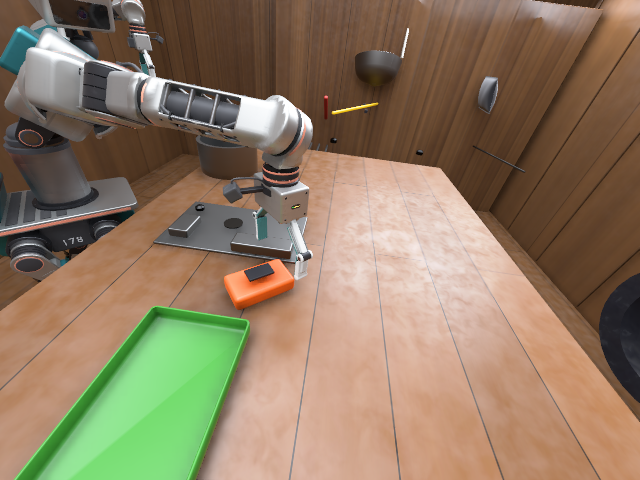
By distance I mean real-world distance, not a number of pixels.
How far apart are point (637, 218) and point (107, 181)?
266.6cm

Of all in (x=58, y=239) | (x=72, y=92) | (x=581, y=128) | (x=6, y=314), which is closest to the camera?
(x=6, y=314)

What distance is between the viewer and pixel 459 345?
49.3cm

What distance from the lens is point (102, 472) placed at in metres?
0.30

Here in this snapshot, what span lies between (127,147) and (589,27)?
3.59 m

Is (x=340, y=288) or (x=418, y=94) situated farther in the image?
(x=418, y=94)

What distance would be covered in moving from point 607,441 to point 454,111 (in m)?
2.30

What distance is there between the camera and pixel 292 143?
1.259 feet

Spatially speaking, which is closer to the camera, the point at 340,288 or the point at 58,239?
the point at 340,288

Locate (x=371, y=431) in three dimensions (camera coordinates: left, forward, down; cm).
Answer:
(-7.4, 36.4, 27.4)

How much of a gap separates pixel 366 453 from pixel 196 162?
3086 mm

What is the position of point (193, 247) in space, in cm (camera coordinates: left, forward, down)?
(31.2, 62.8, 1.9)

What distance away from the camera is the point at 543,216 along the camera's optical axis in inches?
76.79

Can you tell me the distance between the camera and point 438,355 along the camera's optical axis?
1.547ft

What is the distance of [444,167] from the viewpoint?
2.38 m

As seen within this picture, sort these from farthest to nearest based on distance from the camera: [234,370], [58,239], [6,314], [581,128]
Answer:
1. [581,128]
2. [58,239]
3. [6,314]
4. [234,370]

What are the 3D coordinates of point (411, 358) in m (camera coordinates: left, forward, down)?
(-0.166, 0.461, 0.215)

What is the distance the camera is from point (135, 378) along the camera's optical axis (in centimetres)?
38.3

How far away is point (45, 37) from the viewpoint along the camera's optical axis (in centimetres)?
66.5

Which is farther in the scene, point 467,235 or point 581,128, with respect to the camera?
point 581,128

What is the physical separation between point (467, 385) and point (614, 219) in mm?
1812

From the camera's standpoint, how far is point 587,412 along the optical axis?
1.370ft

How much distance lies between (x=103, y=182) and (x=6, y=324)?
3.030 ft
